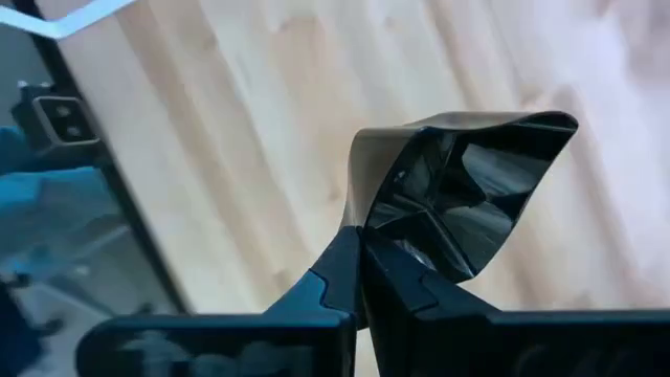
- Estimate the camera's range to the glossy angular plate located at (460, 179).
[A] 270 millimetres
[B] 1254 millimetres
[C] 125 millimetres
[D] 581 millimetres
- [C]
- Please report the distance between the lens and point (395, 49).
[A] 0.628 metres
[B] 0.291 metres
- [B]
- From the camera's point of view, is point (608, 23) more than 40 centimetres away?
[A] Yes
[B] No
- [B]
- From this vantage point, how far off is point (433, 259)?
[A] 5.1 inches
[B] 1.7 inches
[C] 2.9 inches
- [A]
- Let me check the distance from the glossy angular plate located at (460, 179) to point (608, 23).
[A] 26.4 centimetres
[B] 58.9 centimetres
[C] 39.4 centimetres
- [A]
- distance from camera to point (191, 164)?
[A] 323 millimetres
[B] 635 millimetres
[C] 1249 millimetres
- [A]
